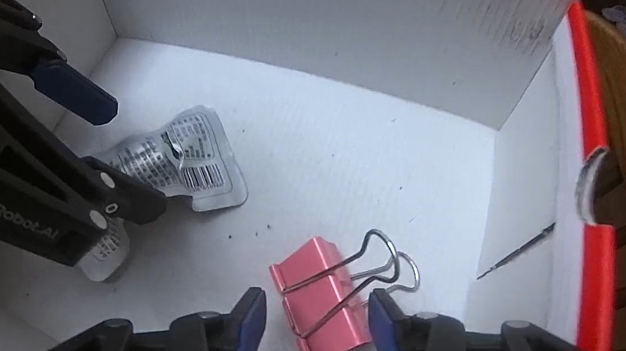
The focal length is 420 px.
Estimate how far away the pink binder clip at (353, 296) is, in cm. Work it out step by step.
Physical span ≈ 4.6 cm
Endpoints: (332, 243), (370, 340)
Span in the image = √((370 − 332)² + (340 − 243)²) = 104 px
Depth = focal length × physical span ÷ span in the image = 420 × 4.6 ÷ 104 = 18.6 cm
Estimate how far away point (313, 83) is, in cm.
25.1
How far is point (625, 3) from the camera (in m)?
1.582
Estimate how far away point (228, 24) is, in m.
0.234
